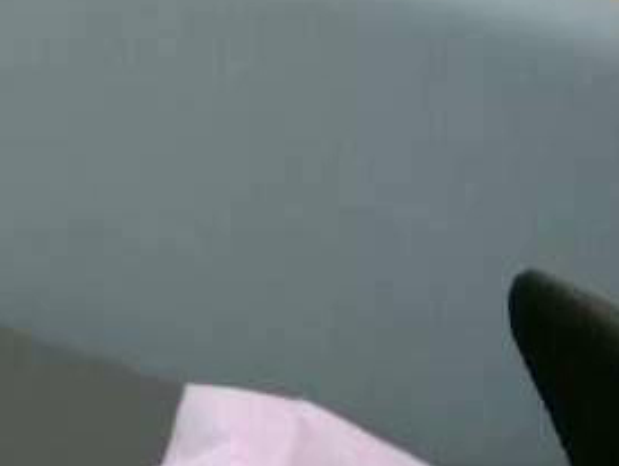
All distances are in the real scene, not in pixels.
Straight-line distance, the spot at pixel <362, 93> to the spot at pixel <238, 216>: 0.147 metres.
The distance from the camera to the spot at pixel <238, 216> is 0.734 metres.
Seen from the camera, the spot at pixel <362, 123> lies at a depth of 0.708 metres.
